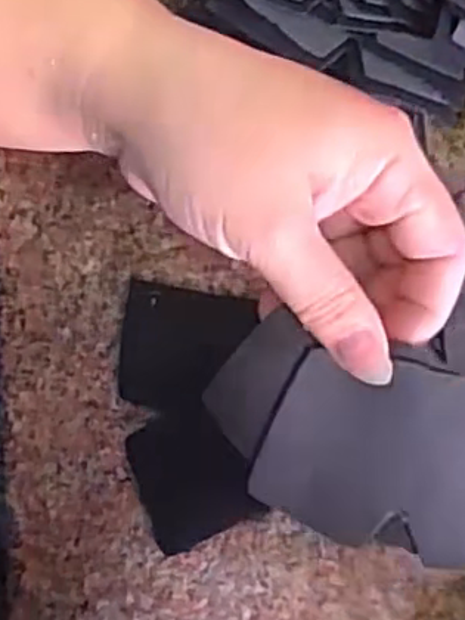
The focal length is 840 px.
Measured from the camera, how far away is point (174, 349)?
34.1cm

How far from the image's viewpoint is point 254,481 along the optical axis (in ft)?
0.88

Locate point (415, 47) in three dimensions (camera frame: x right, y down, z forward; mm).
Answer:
(73, -104, 331)

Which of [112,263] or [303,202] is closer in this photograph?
[303,202]

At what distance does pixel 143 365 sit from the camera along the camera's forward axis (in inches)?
13.44

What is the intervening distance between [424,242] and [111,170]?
156 millimetres

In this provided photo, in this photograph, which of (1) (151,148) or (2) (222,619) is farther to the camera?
(2) (222,619)

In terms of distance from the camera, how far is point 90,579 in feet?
1.09

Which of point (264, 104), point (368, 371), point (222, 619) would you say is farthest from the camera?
point (222, 619)

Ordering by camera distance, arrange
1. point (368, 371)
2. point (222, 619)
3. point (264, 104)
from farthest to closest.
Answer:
point (222, 619) → point (368, 371) → point (264, 104)

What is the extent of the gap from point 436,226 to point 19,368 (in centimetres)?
18.1

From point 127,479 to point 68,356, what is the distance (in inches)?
2.14

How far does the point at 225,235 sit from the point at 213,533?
0.15 meters

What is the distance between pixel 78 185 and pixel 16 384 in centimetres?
8.7

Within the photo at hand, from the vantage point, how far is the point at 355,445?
258 mm

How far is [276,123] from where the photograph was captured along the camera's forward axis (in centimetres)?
22.5

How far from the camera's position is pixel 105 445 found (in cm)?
33.9

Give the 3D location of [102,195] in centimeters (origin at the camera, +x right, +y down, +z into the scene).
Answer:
(-5.5, -4.9, 35.2)

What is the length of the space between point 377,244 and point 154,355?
0.365ft

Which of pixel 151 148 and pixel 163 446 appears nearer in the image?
pixel 151 148

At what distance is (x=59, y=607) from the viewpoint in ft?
1.08

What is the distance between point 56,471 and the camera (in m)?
0.34

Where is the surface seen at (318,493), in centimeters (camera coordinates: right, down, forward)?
(2.6, 5.5, 26.1)
